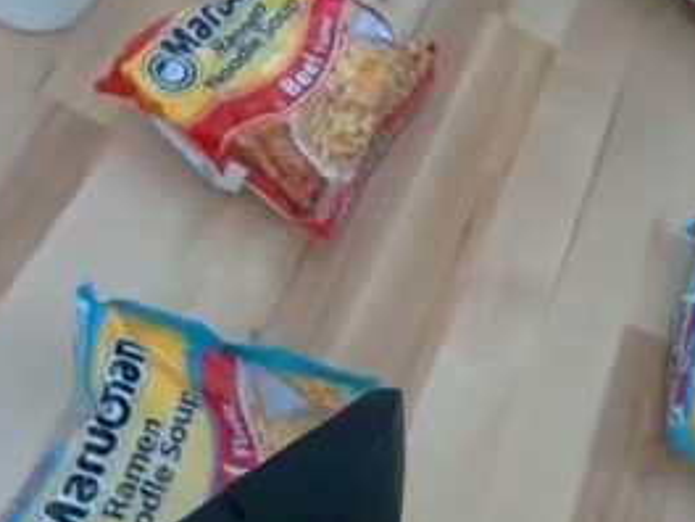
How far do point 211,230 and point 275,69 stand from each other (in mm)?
80

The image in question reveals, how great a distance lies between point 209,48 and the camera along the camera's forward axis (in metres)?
0.401

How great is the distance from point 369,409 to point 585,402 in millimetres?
334

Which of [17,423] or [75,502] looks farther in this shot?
[17,423]

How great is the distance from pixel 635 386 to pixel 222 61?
25.3 cm

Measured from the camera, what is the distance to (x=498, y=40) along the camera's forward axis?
486 mm

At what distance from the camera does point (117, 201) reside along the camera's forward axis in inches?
15.60

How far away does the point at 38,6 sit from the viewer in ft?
1.310

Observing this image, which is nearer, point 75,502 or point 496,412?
point 75,502

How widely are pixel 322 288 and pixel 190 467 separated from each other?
4.61 inches

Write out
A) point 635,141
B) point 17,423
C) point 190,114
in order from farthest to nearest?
point 635,141, point 190,114, point 17,423

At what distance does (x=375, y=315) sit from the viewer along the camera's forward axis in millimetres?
401

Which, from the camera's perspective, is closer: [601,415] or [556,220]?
[601,415]

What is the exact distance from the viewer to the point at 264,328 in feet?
1.270

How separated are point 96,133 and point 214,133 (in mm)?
59

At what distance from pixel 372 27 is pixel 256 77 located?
0.068 m

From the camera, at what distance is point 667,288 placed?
1.458ft

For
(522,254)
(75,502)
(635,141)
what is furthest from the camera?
(635,141)

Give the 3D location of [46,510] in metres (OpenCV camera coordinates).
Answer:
(-0.097, 0.082, 0.295)

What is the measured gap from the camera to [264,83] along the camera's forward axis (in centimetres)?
40.3

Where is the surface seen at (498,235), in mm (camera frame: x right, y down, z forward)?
(79, -13, 433)

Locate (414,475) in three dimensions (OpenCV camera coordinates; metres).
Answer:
(0.030, 0.095, 0.374)

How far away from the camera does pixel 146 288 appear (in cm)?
38.3
